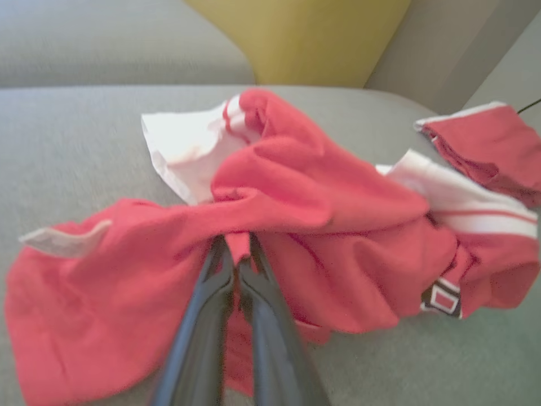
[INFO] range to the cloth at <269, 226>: 10 centimeters
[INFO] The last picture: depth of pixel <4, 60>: 34 centimeters
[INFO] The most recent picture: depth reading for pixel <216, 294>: 7 centimeters
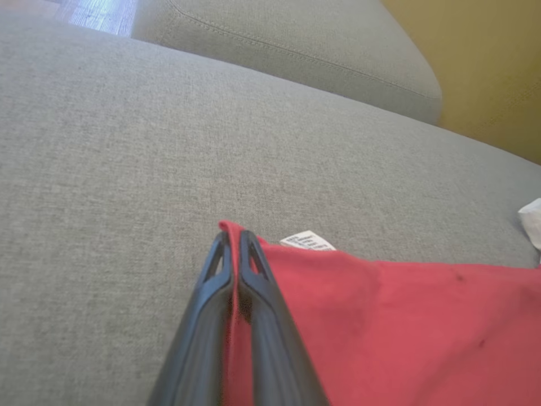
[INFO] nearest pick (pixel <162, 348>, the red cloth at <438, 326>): pixel <162, 348>
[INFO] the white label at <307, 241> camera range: 15 centimeters
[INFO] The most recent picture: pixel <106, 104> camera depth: 15 centimeters
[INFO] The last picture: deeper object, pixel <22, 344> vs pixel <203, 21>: pixel <203, 21>
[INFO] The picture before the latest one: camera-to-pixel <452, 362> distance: 20 centimeters
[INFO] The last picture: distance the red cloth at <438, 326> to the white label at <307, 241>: 8 centimeters
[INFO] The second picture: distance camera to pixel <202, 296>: 7 centimeters
